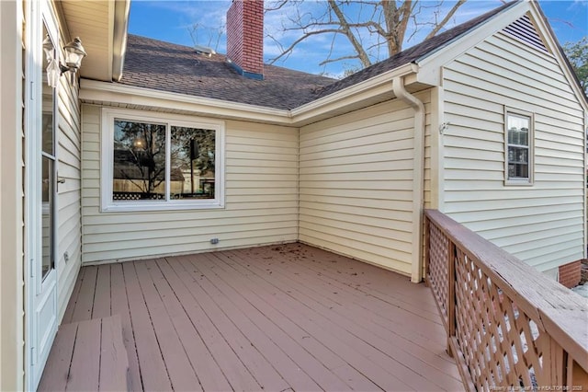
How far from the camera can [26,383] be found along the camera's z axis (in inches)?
57.5

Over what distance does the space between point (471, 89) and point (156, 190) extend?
16.3 ft

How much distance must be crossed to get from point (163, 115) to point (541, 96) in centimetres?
637

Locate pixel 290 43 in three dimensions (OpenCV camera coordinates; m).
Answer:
(-0.11, -5.23, 10.38)

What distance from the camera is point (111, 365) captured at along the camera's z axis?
1891 millimetres

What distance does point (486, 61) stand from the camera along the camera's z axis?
4.38m

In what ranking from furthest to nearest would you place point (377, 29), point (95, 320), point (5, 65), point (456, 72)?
point (377, 29)
point (456, 72)
point (95, 320)
point (5, 65)

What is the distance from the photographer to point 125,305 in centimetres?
308

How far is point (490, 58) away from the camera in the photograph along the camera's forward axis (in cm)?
442

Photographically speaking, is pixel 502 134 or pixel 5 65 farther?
pixel 502 134

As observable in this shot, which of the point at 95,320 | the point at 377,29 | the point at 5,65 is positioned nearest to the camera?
the point at 5,65

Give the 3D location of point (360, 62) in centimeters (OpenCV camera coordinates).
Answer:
(251, -504, 1138)

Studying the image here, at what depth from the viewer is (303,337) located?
247 cm

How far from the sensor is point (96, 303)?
3121mm

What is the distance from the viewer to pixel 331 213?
5.47m

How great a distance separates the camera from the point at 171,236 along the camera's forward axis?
5.07 meters

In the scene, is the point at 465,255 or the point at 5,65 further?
the point at 465,255

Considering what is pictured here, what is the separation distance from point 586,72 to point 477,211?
43.0 ft

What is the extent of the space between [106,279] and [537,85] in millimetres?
7252

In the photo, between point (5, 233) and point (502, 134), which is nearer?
point (5, 233)

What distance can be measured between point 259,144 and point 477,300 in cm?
471

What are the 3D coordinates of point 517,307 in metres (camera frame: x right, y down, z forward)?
(0.78, 0.39, 1.05)

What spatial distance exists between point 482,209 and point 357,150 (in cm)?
199
